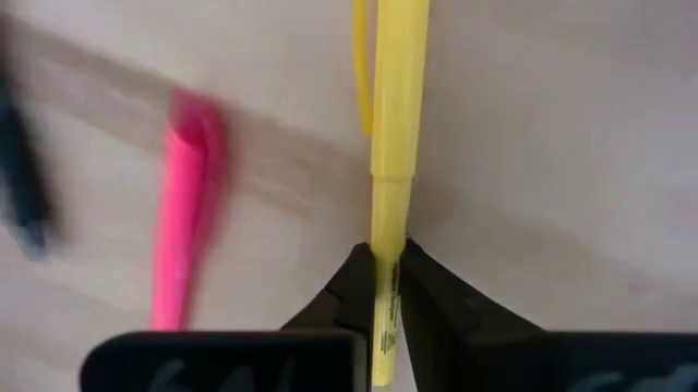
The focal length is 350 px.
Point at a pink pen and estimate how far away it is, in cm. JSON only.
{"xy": [183, 218], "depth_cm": 10.4}
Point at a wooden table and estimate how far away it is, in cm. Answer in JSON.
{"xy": [545, 130], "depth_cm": 8.6}
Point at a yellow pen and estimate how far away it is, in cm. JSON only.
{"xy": [397, 130], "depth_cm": 8.6}
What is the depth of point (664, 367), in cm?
3.5
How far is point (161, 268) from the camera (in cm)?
11.4
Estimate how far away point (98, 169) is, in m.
0.11
